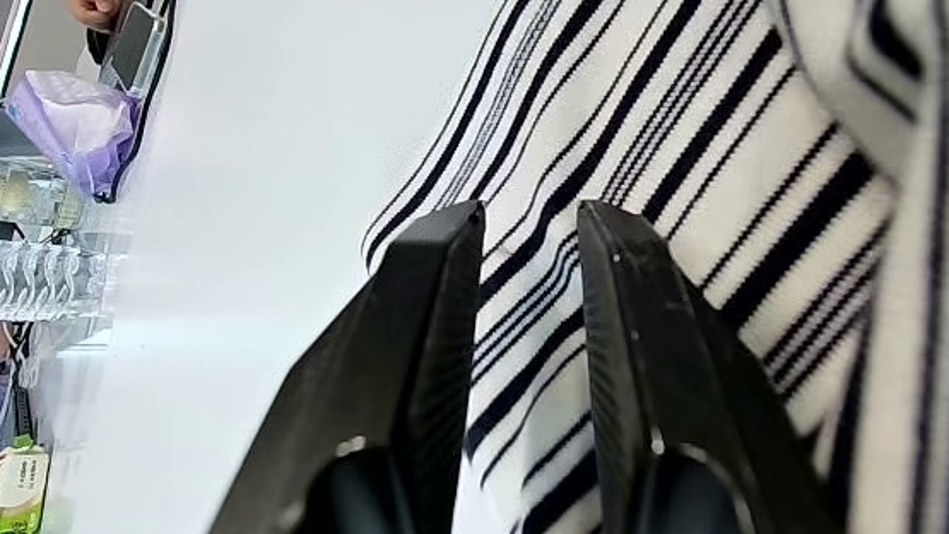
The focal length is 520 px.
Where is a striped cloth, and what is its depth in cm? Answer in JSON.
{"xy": [664, 52], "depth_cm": 10.3}
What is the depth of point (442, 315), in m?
0.066
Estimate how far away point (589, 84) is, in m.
0.116
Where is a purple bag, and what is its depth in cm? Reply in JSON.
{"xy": [77, 120], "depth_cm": 45.7}
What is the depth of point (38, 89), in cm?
45.5
